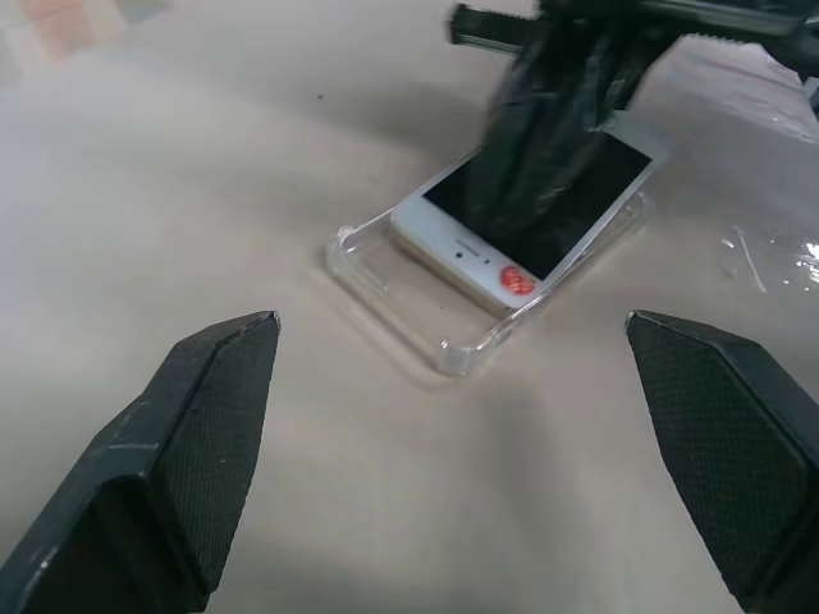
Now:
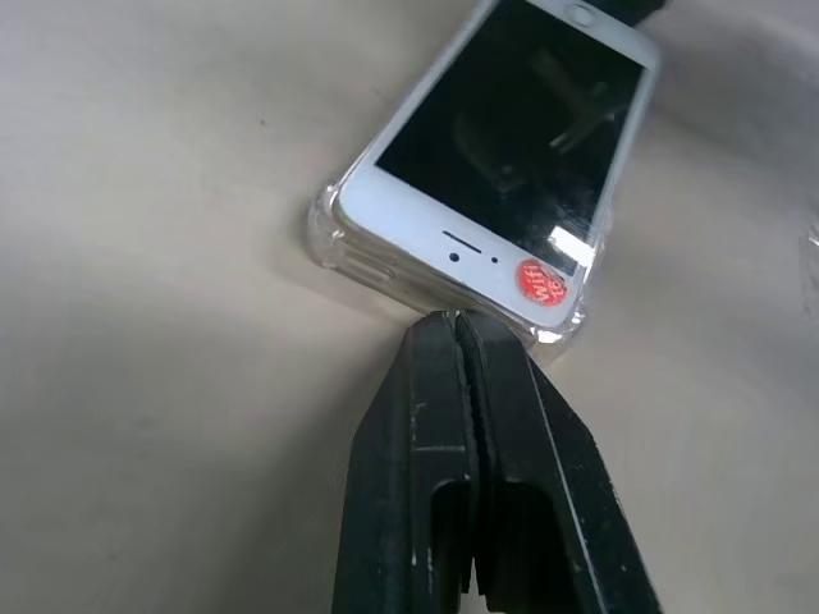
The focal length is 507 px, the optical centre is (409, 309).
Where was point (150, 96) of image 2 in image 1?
[212, 187]
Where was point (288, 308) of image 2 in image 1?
[320, 314]
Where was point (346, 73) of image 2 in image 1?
[343, 154]
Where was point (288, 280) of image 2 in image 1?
[318, 296]
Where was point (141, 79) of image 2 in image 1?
[204, 176]
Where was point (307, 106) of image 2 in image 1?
[318, 180]
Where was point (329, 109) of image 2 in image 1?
[334, 180]
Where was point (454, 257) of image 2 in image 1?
moved
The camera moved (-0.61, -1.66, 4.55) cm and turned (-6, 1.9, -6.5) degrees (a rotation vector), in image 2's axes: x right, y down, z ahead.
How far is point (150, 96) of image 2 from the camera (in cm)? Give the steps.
In image 1: (212, 187)
Lens distortion: small
With the camera's turn undone = (212, 187) rotated by (6, -1.9, 6.5) degrees = (204, 103)
Parallax in x = 204 - 150 = 54 px
Pixels from centre = 204 - 409 = -205 px
Depth = (focal length * move right - pixels from centre * move ahead) / parallax = (507 * (-0.61) - (-205) * 4.55) / 54 = (-309.27 - (-932.75)) / 54 = 623.48 / 54 = 11.5 cm
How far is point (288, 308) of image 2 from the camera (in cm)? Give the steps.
In image 1: (320, 314)
Lens distortion: small
With the camera's turn undone = (320, 314) rotated by (6, -1.9, 6.5) degrees = (305, 250)
Parallax in y = 250 - 308 = -58 px
Pixels from centre = 250 - 309 = -59 px
Depth = (focal length * move down - pixels from centre * move ahead) / parallax = (507 * (-1.66) - (-59) * 4.55) / (-58) = (-841.62 - (-268.45)) / (-58) = -573.17 / (-58) = 9.9 cm
